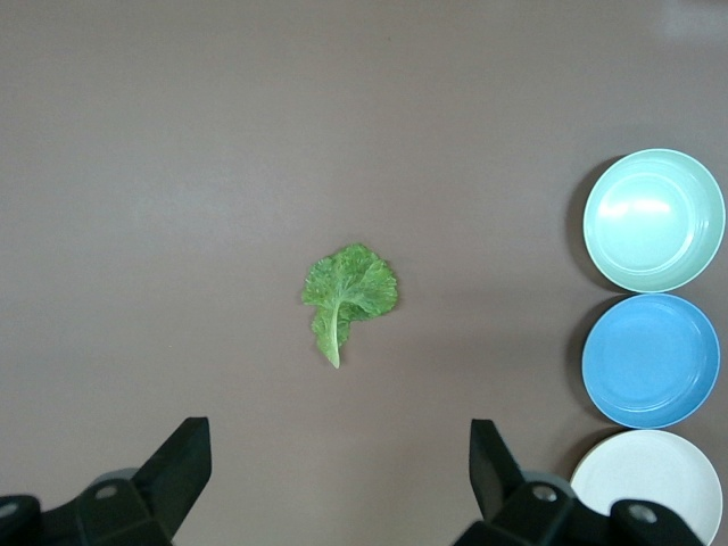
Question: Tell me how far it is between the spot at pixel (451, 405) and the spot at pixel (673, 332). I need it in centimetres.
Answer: I get 34.0 cm.

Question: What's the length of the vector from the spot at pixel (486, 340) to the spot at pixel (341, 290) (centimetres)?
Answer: 22.3 cm or so.

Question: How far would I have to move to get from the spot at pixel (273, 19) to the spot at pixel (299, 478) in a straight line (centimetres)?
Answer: Around 65.7 cm, point to point.

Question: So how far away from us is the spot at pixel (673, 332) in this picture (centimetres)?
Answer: Somewhere near 63.5 cm.

